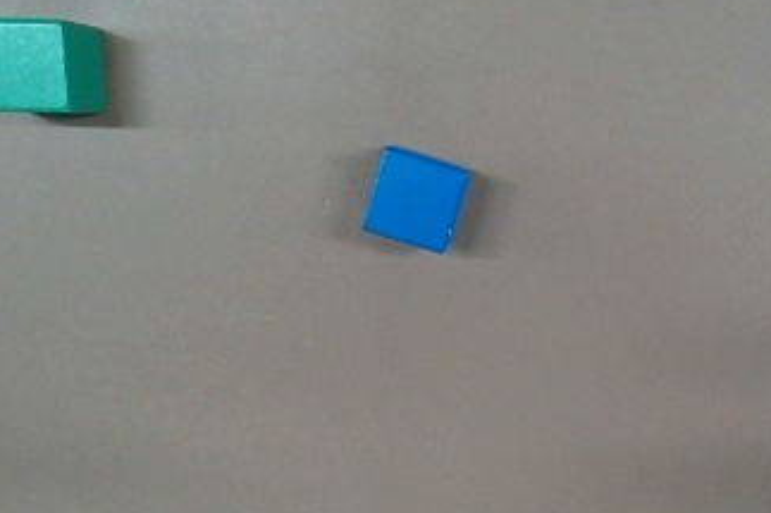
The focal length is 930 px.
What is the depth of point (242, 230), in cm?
57.1
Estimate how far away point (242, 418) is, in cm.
59.9
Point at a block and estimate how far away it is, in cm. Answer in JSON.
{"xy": [41, 68], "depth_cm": 50.0}
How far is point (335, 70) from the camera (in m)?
0.55
